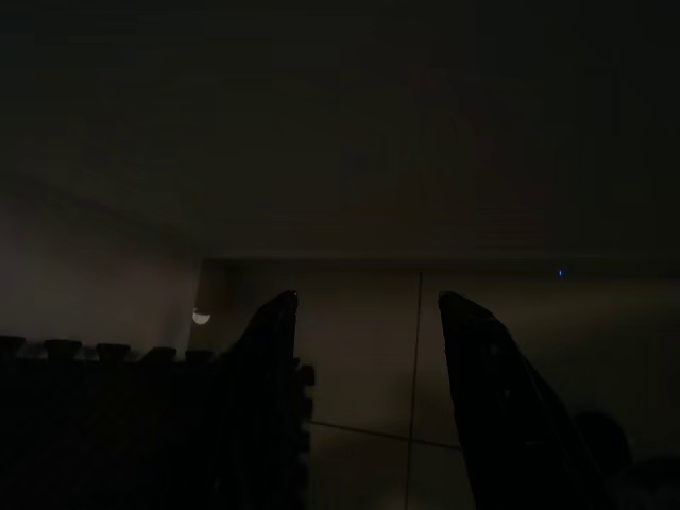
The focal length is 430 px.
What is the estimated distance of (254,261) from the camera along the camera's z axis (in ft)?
2.808

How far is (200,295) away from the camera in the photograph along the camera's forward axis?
2.693ft

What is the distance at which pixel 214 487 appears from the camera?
0.064 m
